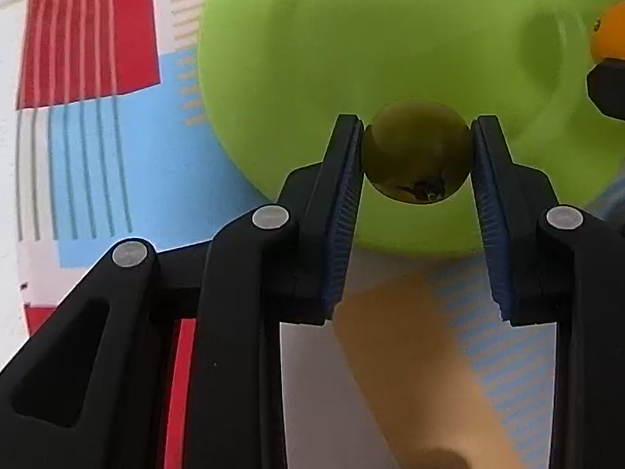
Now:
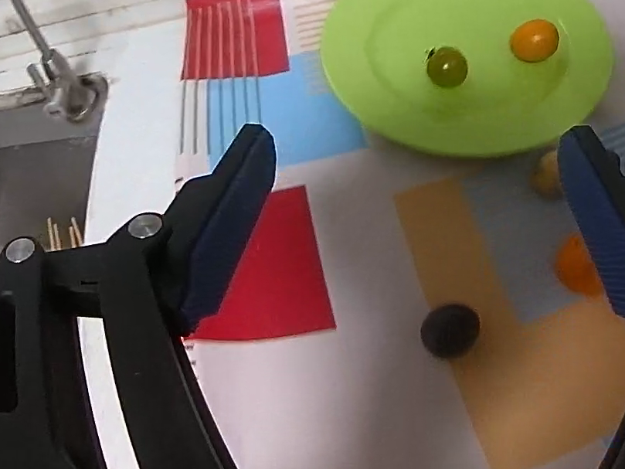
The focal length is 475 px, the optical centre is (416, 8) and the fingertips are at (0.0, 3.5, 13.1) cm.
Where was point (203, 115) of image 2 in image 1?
[45, 170]
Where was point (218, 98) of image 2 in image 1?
[63, 138]
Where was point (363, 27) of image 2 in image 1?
[262, 8]
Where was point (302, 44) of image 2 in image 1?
[177, 34]
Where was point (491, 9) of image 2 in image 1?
out of view
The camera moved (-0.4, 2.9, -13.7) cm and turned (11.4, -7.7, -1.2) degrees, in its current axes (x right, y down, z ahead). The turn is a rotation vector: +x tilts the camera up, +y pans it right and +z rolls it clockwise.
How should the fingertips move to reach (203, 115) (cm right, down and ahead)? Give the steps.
Same point in image 1: (45, 170)
Lens distortion: too large to triangulate
Depth ≈ 30.0 cm
Right of the camera ≈ -14.7 cm
Down from the camera ≈ 7.4 cm
Offset = (right, down, depth) - fingertips = (-14.7, 7.4, 30.0) - (0.0, 3.5, 13.1) = (-14.7, 3.9, 16.9) cm
Between the fingers? no
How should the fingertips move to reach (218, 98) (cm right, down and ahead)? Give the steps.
Same point in image 1: (63, 138)
Lens distortion: too large to triangulate
Depth ≈ 31.6 cm
Right of the camera ≈ -14.2 cm
Down from the camera ≈ 6.5 cm
Offset = (right, down, depth) - fingertips = (-14.2, 6.5, 31.6) - (0.0, 3.5, 13.1) = (-14.2, 3.0, 18.5) cm
Between the fingers? no
